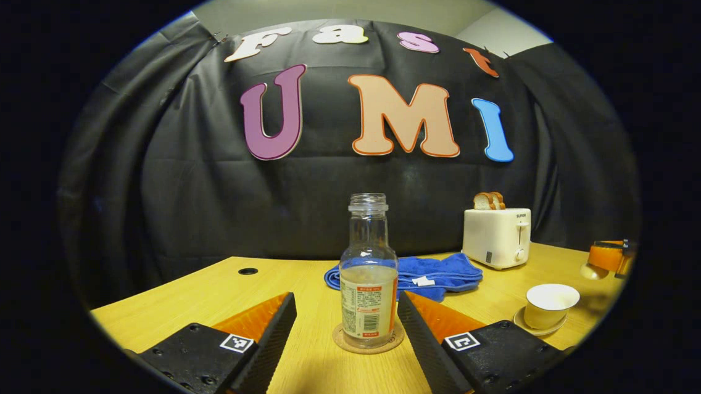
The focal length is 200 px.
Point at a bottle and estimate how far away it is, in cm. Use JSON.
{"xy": [369, 262], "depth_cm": 17.5}
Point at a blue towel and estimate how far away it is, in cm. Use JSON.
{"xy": [455, 275], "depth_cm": 33.0}
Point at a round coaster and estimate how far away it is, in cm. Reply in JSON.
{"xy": [397, 334], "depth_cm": 19.5}
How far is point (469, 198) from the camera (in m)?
0.53
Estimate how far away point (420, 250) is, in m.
0.55
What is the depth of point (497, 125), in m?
0.50
